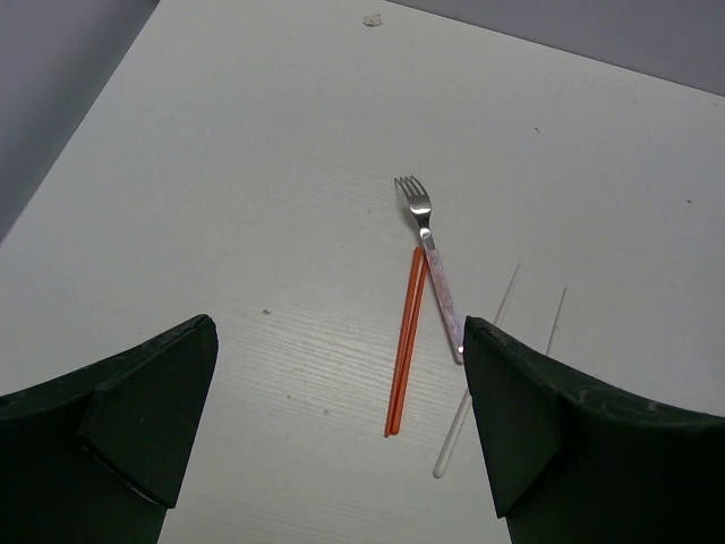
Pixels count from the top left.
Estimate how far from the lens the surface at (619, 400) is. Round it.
8 cm.
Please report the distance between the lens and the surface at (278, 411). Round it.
38 cm.
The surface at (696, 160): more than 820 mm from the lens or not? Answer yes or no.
No.
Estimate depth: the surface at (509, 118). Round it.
55 cm.
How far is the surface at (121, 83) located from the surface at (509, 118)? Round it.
46 cm.
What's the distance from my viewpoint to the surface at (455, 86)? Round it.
56 cm.
